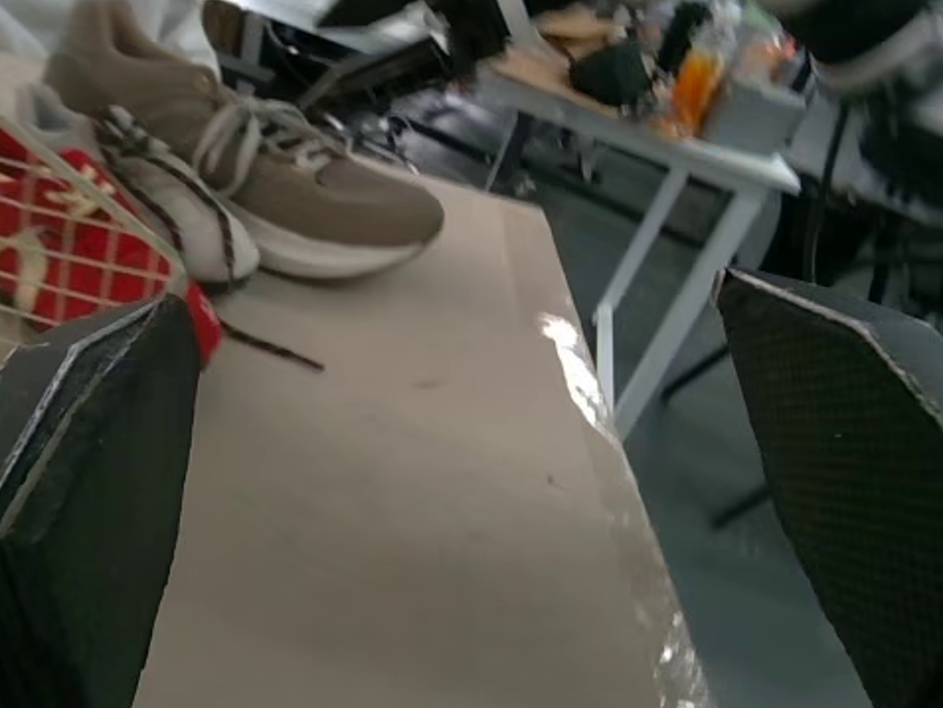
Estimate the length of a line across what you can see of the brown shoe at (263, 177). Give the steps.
Real span ≈ 21.8 cm
Opposite edges: (60, 49), (399, 262)
Apparent span = sqrt((399 - 60)^2 + (262 - 49)^2) = 400 px
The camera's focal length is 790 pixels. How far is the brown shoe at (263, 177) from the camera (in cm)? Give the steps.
Distance from the camera = focal length * real span / apparent span = 790 * 21.8 / 400 = 43.1 cm
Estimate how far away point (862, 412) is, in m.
0.073
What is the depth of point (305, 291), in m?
0.434
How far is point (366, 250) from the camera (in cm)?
42.9
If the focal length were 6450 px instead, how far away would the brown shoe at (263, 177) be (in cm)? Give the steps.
Distance from the camera = focal length * real span / apparent span = 6450 * 21.8 / 400 = 351.5 cm
